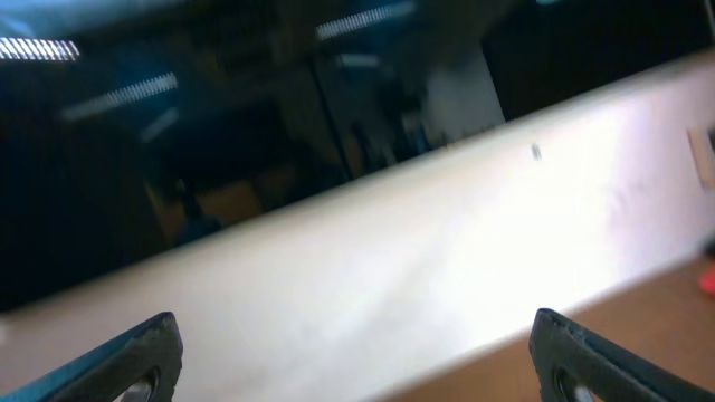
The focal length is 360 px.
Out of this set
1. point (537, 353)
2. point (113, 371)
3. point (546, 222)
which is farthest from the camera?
point (546, 222)

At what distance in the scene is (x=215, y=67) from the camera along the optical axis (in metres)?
0.631

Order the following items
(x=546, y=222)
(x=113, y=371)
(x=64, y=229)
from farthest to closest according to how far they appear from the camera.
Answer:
1. (x=546, y=222)
2. (x=64, y=229)
3. (x=113, y=371)

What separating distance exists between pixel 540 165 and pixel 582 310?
307 mm

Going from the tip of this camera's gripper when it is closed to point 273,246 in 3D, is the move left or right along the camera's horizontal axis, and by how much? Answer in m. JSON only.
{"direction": "left", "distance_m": 0.151}

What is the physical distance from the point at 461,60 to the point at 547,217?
35.0cm

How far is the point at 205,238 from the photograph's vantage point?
64.3cm

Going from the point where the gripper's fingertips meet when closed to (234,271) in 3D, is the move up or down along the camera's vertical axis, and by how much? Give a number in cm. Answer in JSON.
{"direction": "down", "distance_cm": 8.9}

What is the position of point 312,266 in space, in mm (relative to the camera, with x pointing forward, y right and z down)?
(653, -84, 116)

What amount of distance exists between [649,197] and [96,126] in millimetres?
1067

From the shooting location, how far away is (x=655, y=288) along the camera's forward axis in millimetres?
714

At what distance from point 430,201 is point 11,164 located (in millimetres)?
718

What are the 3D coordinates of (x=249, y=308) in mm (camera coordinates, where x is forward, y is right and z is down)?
(641, -194, 190)

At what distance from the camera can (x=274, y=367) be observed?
65.5 cm

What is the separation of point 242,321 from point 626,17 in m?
0.959

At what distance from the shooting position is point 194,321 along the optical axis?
629 millimetres

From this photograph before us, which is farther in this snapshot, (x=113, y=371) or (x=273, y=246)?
(x=273, y=246)

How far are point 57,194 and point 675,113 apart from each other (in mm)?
1186

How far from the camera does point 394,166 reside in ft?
2.249

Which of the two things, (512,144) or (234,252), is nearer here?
(234,252)

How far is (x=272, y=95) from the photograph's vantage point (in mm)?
647

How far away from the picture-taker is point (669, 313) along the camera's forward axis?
0.632 metres

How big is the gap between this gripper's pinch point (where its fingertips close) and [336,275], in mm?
575

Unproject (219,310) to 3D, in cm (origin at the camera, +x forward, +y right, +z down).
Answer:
(63.4, -24.5, 19.2)

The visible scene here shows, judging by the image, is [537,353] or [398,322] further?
[398,322]

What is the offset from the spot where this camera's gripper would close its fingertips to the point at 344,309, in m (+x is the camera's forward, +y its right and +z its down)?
(0.572, -0.026, 0.165)

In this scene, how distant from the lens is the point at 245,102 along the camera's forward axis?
2.105ft
